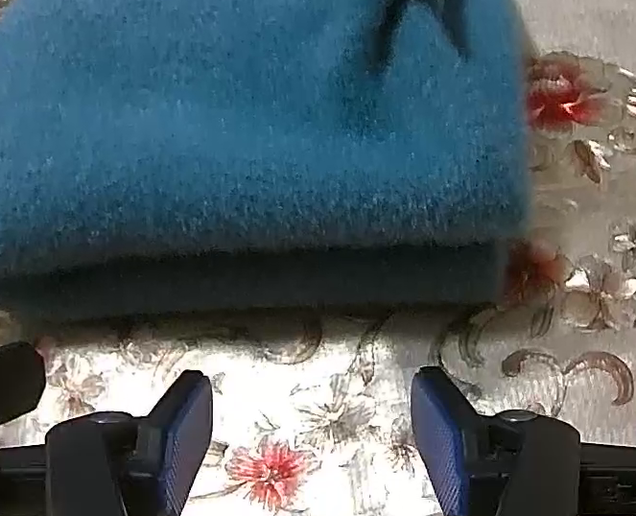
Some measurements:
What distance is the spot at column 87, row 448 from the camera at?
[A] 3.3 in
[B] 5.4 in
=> [A]
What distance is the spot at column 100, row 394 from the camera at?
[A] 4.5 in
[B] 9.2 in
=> [B]
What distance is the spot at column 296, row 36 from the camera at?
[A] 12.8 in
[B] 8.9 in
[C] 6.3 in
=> [B]
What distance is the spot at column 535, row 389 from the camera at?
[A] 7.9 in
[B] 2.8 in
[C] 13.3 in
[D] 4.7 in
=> [A]
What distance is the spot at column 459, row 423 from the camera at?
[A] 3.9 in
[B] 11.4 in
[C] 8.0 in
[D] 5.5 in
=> [A]
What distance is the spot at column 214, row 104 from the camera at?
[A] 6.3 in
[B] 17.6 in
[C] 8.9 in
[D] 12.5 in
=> [C]
